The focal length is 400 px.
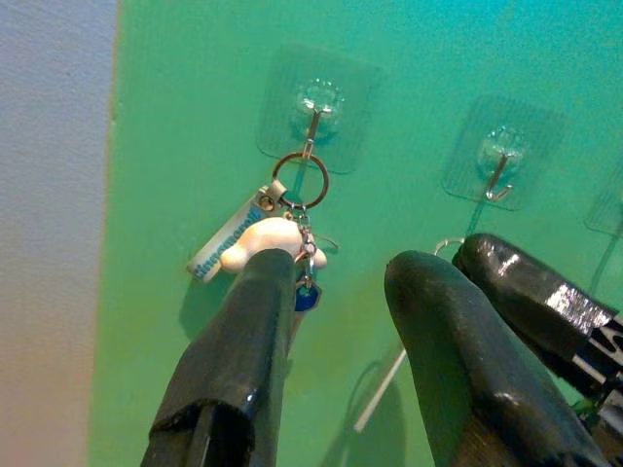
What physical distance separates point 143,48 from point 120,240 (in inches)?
3.70

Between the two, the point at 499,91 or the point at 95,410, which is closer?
the point at 499,91

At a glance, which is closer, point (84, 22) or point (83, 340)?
point (84, 22)

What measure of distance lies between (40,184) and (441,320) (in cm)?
20.1

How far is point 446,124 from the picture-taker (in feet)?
0.615

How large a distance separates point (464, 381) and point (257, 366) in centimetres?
3.2

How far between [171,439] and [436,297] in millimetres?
50

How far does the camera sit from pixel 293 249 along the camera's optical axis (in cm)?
18.4

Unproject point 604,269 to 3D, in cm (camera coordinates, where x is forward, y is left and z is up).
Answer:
(22.8, -16.7, -2.1)

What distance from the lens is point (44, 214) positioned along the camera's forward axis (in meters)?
0.198

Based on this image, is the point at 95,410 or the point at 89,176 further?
the point at 95,410

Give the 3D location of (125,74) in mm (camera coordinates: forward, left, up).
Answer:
(171, 82, 69)

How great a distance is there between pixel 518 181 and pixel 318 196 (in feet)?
0.335

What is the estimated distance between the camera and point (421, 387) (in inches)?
3.10

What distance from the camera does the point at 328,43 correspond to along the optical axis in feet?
0.557

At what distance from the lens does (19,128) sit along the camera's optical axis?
0.592ft

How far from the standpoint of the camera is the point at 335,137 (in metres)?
0.185

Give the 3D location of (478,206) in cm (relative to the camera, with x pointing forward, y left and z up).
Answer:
(20.4, -8.4, 1.3)

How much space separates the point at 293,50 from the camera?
17.0 centimetres

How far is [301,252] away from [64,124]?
0.403ft

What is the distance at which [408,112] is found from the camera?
18.4 centimetres
